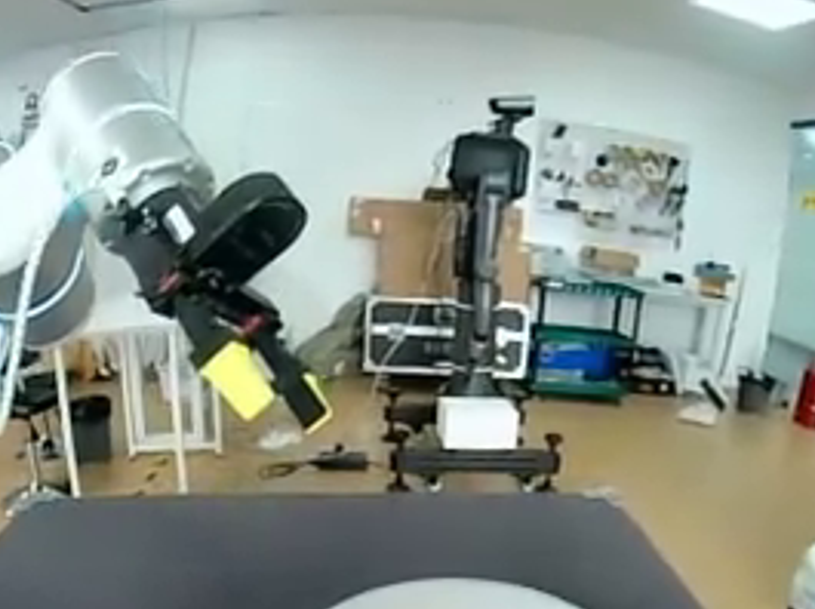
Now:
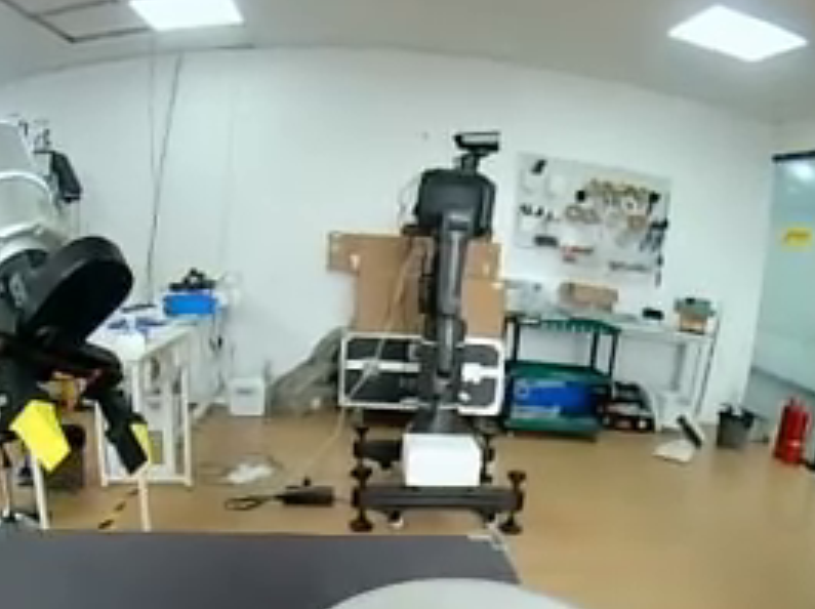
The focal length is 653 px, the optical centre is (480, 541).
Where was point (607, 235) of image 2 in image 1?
[627, 199]
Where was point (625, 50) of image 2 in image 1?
[647, 18]
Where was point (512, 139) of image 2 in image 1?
[540, 105]
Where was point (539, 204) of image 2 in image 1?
[560, 169]
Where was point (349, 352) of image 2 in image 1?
[374, 317]
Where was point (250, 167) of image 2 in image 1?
[268, 134]
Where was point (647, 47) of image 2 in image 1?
[668, 15]
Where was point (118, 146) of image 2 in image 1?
hidden
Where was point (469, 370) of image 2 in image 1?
[499, 334]
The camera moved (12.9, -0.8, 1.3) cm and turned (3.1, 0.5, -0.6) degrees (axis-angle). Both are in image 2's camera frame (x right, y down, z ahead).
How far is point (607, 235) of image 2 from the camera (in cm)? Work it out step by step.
In image 1: (627, 199)
Lens distortion: too large to triangulate
Depth ≈ 415.6 cm
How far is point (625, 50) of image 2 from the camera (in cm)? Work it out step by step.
In image 1: (647, 18)
Lens distortion: too large to triangulate
Depth ≈ 315.1 cm
